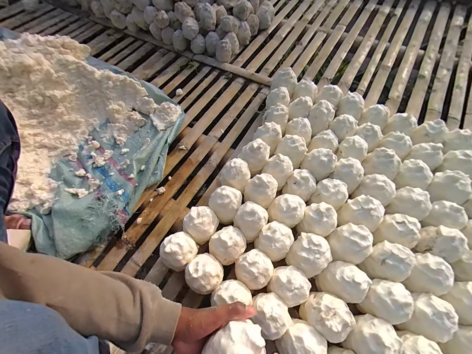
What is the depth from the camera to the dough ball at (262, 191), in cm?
54.7
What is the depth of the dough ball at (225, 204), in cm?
54.1
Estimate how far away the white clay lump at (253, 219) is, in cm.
51.8
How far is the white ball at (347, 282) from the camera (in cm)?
45.8
